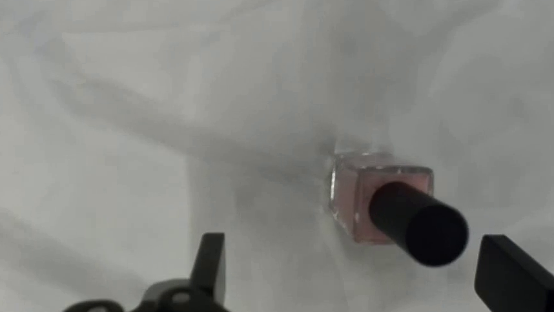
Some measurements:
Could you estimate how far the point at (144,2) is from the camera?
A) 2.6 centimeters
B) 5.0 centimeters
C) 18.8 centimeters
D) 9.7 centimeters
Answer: C
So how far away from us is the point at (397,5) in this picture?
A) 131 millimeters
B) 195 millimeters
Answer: B
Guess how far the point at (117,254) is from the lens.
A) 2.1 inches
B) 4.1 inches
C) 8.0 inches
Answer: C
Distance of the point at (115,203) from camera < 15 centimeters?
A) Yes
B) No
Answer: B
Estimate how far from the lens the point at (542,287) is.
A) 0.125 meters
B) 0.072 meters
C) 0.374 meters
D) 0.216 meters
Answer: A
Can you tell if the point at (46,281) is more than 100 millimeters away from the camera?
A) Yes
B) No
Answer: A
